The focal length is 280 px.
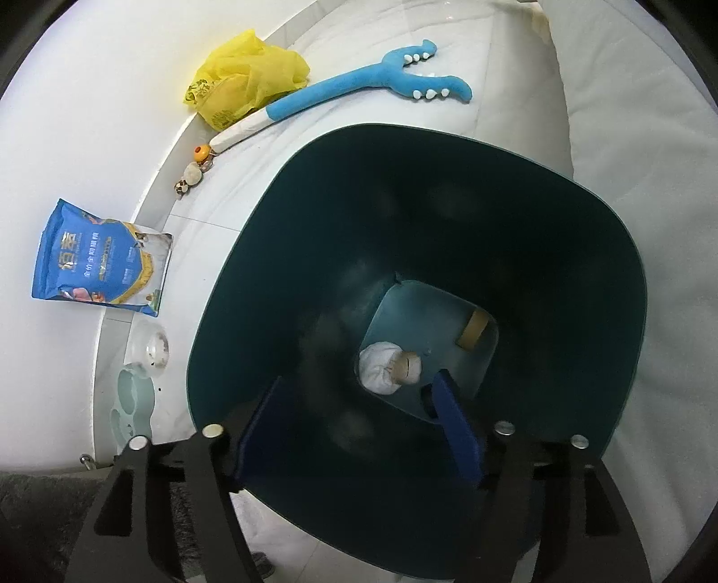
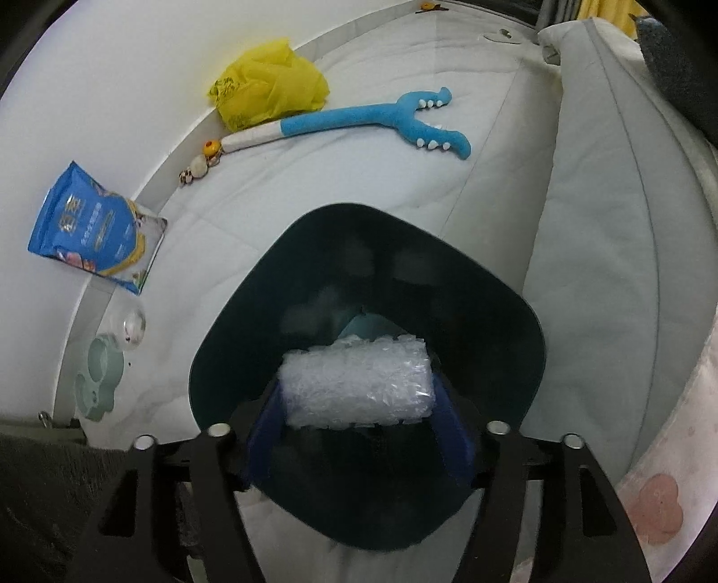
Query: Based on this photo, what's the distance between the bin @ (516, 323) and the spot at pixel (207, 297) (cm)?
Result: about 54.9 centimetres
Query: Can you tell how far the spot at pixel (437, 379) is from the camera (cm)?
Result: about 10.4 centimetres
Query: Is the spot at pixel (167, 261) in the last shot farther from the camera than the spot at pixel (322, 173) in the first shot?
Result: yes
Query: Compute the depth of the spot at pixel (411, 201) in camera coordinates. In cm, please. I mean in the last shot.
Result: about 51.8 centimetres
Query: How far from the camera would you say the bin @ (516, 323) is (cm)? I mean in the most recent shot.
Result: about 18.1 centimetres
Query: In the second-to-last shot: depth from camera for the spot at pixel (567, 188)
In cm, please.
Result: about 10.2 centimetres
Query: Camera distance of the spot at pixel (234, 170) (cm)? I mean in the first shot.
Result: about 55.7 centimetres
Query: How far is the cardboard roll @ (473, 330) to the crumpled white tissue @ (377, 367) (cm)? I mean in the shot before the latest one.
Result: about 13.6 centimetres
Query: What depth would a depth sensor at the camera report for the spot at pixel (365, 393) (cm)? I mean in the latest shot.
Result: about 9.9 centimetres
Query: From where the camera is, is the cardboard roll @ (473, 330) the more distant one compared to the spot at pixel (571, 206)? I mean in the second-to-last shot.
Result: yes
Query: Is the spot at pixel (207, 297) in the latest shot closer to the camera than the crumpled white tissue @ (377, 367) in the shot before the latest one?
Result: no
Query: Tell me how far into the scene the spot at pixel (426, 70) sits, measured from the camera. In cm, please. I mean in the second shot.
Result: about 65.7 centimetres
